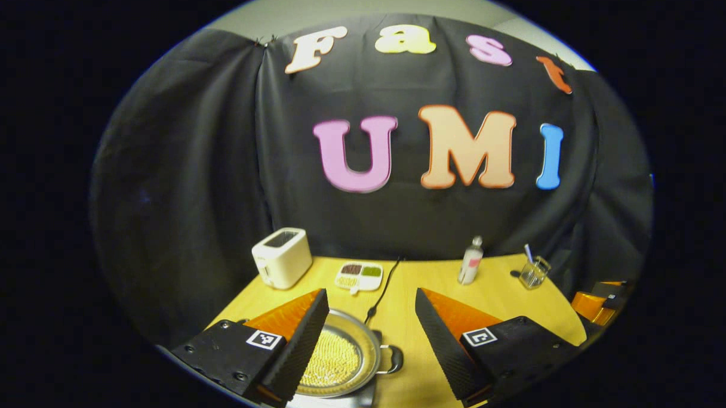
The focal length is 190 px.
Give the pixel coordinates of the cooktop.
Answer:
(340, 404)

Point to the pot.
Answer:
(340, 365)

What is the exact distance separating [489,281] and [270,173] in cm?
98.5

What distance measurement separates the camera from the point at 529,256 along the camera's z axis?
16.00 inches

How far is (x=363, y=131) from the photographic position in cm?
60.1

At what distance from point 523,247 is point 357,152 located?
80.8 cm

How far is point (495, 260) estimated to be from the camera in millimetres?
626

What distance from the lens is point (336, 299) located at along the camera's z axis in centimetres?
52.7

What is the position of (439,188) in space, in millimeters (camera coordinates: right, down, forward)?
(255, -61, 597)

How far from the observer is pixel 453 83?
1.504 feet

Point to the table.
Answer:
(417,385)

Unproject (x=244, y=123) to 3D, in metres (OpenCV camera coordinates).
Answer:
(-0.490, -0.381, 0.612)

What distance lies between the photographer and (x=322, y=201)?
733mm

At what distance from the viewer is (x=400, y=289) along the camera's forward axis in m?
0.559

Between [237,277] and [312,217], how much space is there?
0.422 m

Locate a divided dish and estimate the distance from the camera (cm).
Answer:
[358, 275], 63.6 cm

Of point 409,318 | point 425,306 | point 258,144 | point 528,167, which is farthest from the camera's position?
point 258,144

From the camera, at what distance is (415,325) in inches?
15.42

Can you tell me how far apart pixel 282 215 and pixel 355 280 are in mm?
457

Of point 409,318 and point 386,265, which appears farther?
point 386,265

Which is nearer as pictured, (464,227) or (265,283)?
(265,283)
